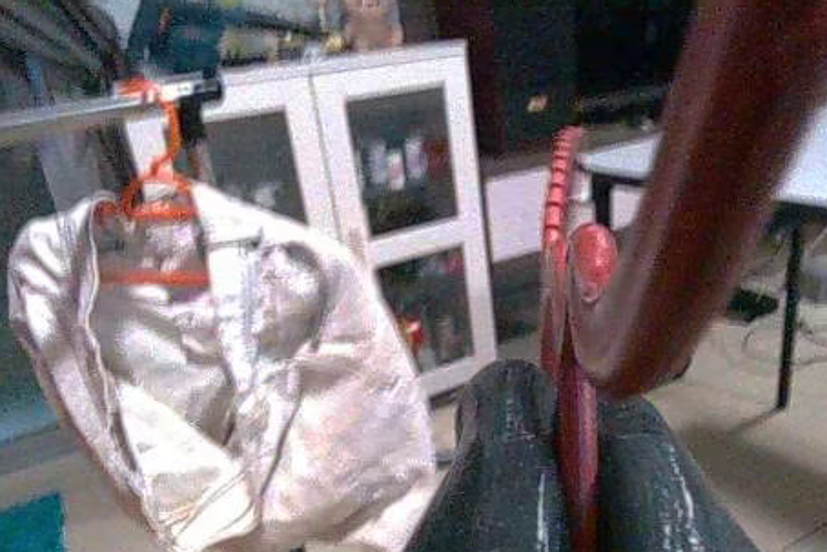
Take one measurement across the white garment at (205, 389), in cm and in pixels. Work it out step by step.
Actual span ≈ 28.5 cm
Endpoints: (87, 446), (384, 305)
Apparent span = √((384 - 87)² + (446 - 305)²) = 329 px
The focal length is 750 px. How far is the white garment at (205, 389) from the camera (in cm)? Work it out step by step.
Depth = focal length × actual span / apparent span = 750 × 28.5 / 329 = 65.0 cm
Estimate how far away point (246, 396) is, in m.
0.643
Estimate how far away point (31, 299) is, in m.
0.630
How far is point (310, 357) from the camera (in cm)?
67.1
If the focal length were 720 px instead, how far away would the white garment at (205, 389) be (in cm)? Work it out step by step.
Depth = focal length × actual span / apparent span = 720 × 28.5 / 329 = 62.4 cm
